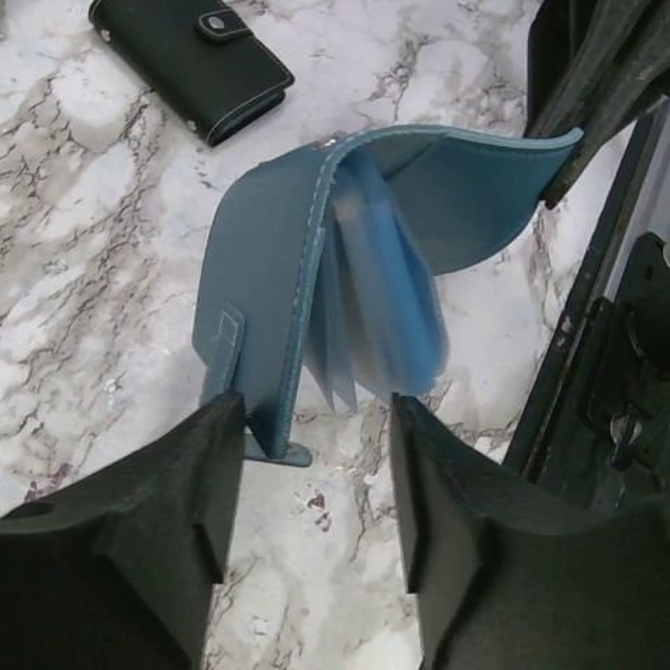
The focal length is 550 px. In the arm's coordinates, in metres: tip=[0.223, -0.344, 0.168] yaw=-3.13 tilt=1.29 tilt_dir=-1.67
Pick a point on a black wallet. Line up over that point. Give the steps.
Black wallet: at (187, 44)
Where the gripper would land: (218, 482)
Gap right in the picture ≈ -0.047 m
Gap up in the picture ≈ 0.249 m
Picture right, in the arm's axes = (cos(yaw), sin(yaw)) = (cos(-3.13), sin(-3.13)) = (-1.000, -0.012)
Picture up, in the arm's axes = (-sin(yaw), cos(yaw)) = (0.012, -1.000)
Move = gap right · picture right + gap up · picture up = -0.047 · (-1.000, -0.012) + 0.249 · (0.012, -1.000) = (0.050, -0.248) m
New position = tip + move = (0.223, -0.344) + (0.050, -0.248) = (0.273, -0.592) m
Distance to move = √(0.050² + (-0.248)²) = 0.253 m
Lined up before moving (within 0.02 m)? 0.253 ≥ 0.02, so no
